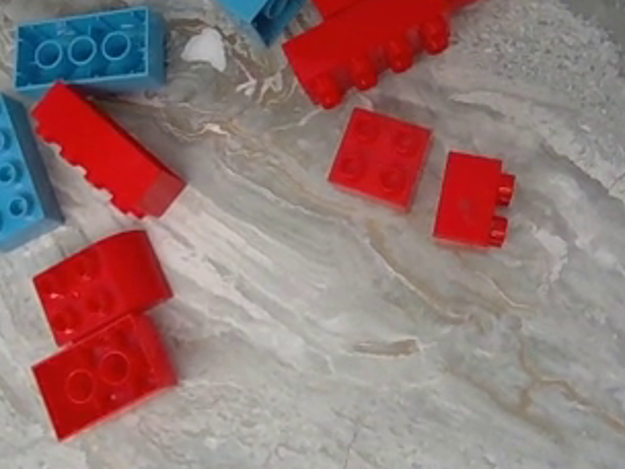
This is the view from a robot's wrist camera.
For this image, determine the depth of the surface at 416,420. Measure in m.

0.315 m.

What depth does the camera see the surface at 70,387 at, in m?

0.318 m.

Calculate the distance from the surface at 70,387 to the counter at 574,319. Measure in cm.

19.4 cm.

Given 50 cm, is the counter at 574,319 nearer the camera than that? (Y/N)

Y.

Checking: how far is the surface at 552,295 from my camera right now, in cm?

31.2 cm.

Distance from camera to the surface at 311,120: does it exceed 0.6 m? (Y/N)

N.

